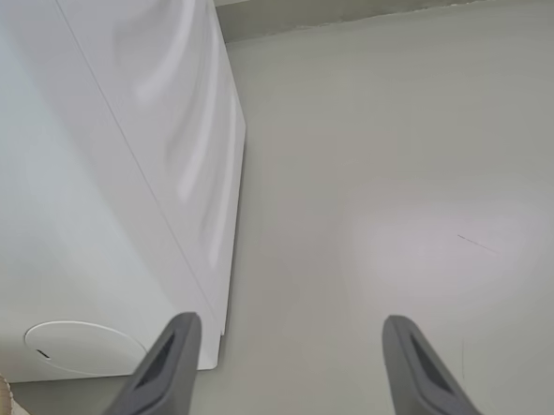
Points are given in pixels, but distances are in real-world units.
The spot at pixel [380, 411] and the spot at pixel [497, 89] are 0.482m apart.
Comparing the spot at pixel [7, 316] and the spot at pixel [467, 270], the more distant object is the spot at pixel [467, 270].
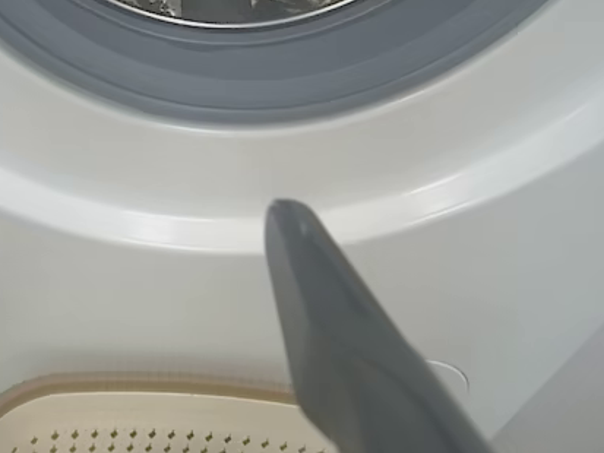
The spot at pixel [329, 27] and the spot at pixel [481, 16] are 0.081m apart.
Comparing the spot at pixel [581, 205] and the spot at pixel [481, 16], the more distant object is the spot at pixel [581, 205].
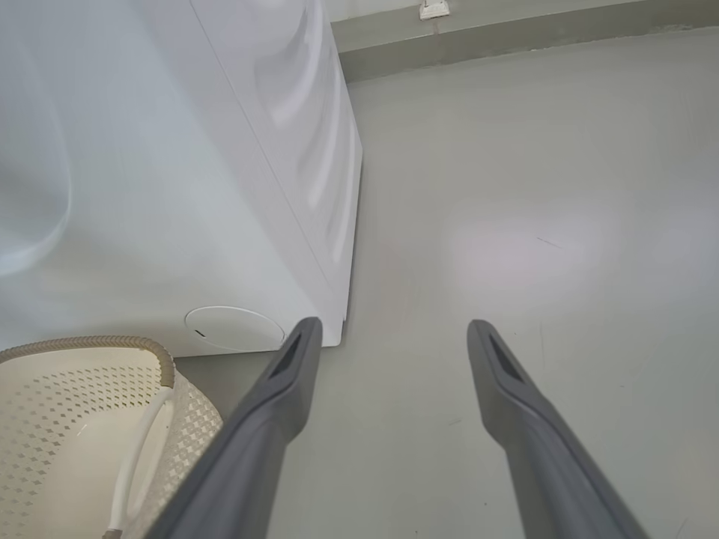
The spot at pixel [609, 138] and the spot at pixel [443, 111] are 0.292m apart.
Comparing the spot at pixel [164, 471] and the spot at pixel [609, 138], the more distant object is the spot at pixel [609, 138].
